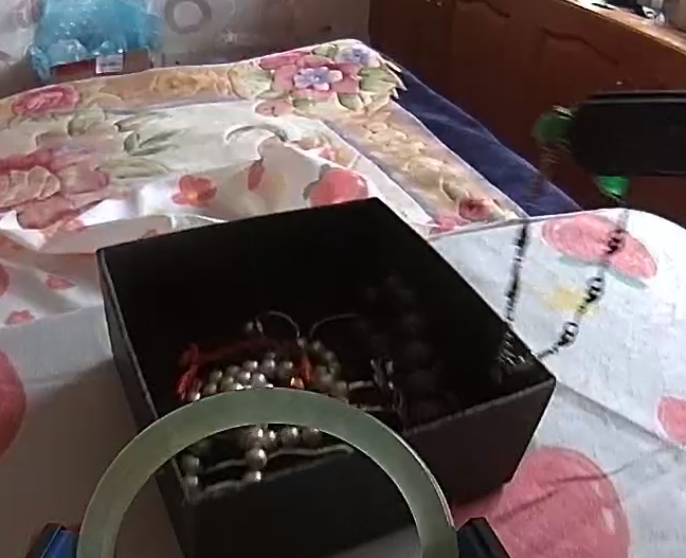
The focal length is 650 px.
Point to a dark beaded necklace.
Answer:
(592, 290)

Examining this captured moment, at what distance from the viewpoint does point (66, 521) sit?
8.07 inches

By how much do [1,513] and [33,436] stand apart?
3.8 centimetres

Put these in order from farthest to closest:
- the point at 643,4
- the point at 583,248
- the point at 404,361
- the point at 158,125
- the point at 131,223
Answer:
1. the point at 643,4
2. the point at 158,125
3. the point at 131,223
4. the point at 583,248
5. the point at 404,361

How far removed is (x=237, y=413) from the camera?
4.92 inches

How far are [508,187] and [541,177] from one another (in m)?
0.099

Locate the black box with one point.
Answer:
(323, 374)

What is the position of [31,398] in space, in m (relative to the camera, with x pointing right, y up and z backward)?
(-0.132, -0.049, -0.250)

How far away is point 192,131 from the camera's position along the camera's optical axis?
113.1 cm

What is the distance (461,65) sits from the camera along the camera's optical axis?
1.922 meters

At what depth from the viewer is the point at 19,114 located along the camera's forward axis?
1.144m

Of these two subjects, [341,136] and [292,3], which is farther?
[292,3]

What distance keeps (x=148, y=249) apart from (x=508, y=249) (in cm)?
21.9

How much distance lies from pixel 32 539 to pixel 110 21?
190.0 centimetres

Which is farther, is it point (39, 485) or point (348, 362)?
point (348, 362)

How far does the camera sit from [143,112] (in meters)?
1.181

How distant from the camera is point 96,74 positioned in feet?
5.413

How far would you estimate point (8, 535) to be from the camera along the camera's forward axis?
0.196m

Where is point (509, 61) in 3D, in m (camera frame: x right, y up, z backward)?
(0.477, 0.619, -1.737)
